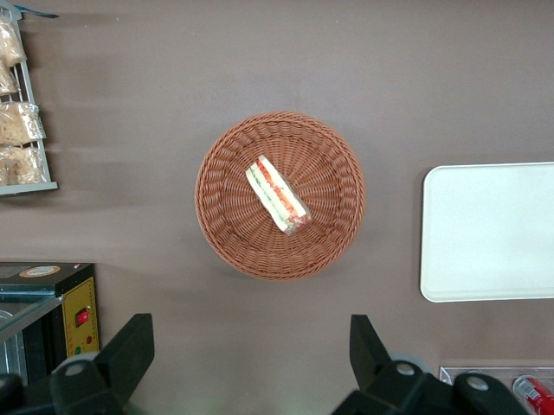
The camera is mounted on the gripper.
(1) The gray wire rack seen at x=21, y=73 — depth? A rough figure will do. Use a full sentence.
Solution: From the viewpoint of this photo, the gray wire rack seen at x=21, y=73 is 587 mm away.
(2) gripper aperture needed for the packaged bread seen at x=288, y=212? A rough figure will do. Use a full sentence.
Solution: The physical width of the packaged bread seen at x=288, y=212 comes out to 55 mm.
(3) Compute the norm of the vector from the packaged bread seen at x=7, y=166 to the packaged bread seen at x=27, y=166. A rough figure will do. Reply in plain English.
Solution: Straight-line distance, the packaged bread seen at x=7, y=166 to the packaged bread seen at x=27, y=166: 30 mm.
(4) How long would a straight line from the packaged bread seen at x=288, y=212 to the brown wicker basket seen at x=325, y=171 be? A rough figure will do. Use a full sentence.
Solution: Going straight from the packaged bread seen at x=288, y=212 to the brown wicker basket seen at x=325, y=171 covers 137 mm.
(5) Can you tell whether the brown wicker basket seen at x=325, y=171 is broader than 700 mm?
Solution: nope
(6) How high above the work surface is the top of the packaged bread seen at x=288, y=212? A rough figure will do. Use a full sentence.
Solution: The top of the packaged bread seen at x=288, y=212 is 123 mm above the work surface.
